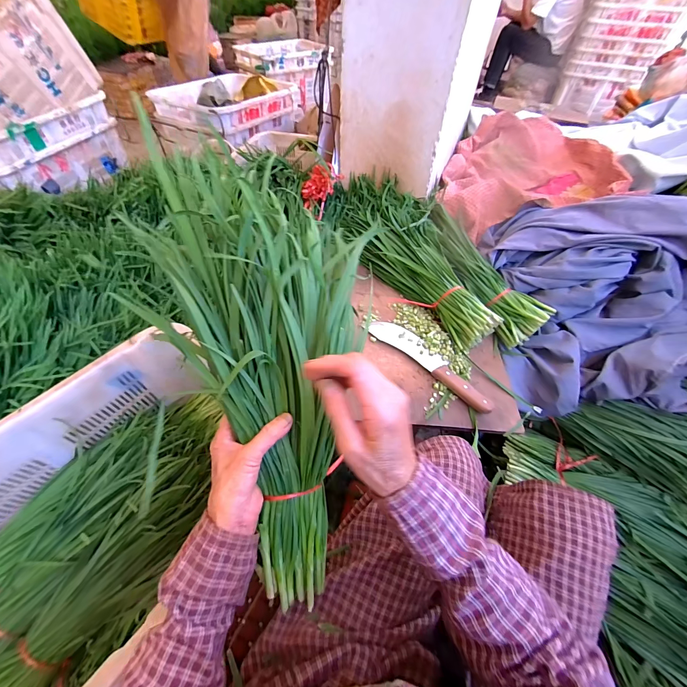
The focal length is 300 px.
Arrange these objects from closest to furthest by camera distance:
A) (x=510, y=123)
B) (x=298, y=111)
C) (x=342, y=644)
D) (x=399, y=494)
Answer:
(x=399, y=494) → (x=342, y=644) → (x=510, y=123) → (x=298, y=111)

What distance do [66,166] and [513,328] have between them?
183.2cm

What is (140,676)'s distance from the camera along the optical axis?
0.256 metres

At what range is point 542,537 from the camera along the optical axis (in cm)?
38.9

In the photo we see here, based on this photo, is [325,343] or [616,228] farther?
[616,228]

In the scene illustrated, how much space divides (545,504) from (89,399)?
2.718 ft

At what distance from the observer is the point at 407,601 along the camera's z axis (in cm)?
37.6

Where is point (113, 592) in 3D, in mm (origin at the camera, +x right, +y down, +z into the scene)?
(-397, 431, 522)

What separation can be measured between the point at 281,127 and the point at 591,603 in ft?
6.731

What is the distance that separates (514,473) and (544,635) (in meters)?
0.416

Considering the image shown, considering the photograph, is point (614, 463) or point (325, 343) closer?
point (325, 343)

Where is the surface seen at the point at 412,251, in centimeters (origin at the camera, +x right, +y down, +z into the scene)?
(15.9, -21.3, 69.8)

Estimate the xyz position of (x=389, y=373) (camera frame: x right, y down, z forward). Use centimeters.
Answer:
(9.2, 6.0, 59.6)

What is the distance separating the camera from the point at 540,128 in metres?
1.060

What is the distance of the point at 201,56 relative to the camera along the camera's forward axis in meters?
1.959

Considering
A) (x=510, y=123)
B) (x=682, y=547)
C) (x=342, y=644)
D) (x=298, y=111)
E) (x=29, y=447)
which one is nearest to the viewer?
(x=342, y=644)

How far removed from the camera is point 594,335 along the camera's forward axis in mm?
631

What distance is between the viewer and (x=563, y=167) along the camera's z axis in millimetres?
991

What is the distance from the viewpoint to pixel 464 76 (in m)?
1.122

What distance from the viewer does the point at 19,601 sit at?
0.515 m

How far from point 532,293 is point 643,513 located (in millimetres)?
458

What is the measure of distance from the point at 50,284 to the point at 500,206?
3.513 feet
